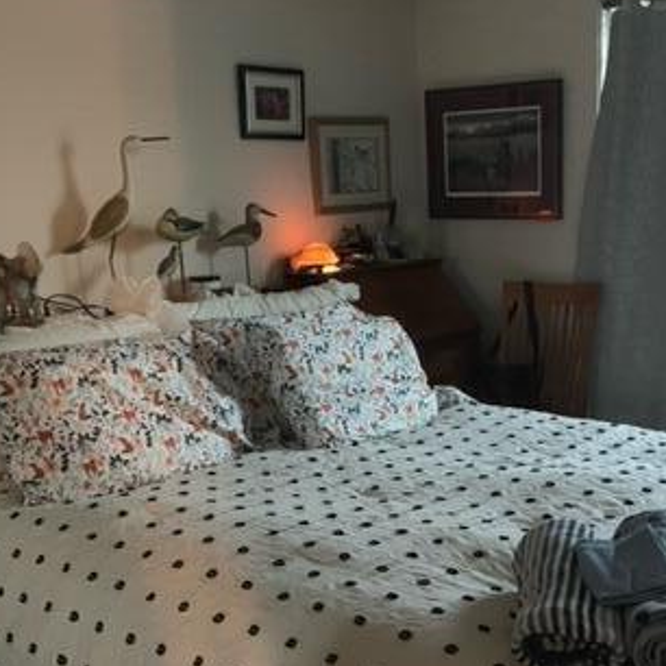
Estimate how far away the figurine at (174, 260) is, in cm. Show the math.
Edges: (184, 215), (163, 284)
Actual span ≈ 22.5 cm
Span in pixels = √((184 - 163)² + (284 - 215)²) = 72 px
Focal length ≈ 1050 px
Distance from the camera = focal length · actual span / span in pixels = 1050 · 22.5 / 72 = 328.1 cm
